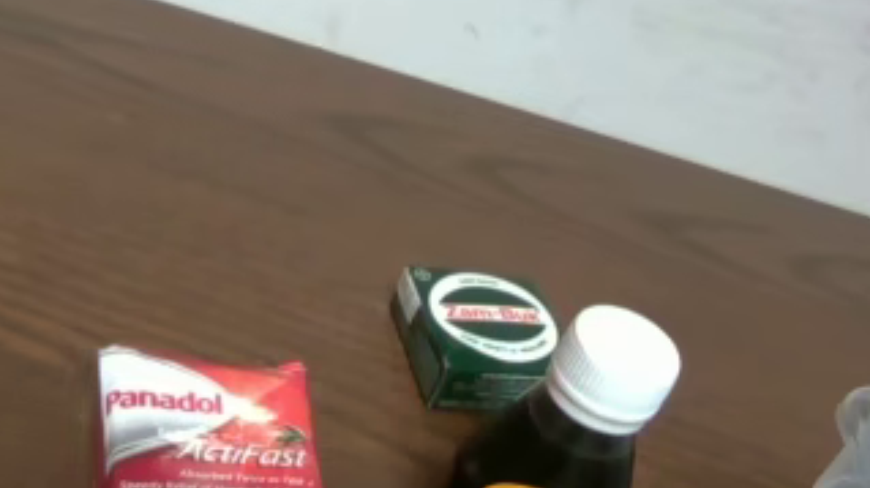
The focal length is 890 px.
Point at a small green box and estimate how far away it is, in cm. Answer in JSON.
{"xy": [475, 325], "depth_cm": 35.9}
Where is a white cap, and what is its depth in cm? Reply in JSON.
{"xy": [615, 358], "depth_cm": 22.3}
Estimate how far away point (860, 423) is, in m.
0.25
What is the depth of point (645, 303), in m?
0.46
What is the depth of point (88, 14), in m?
0.57
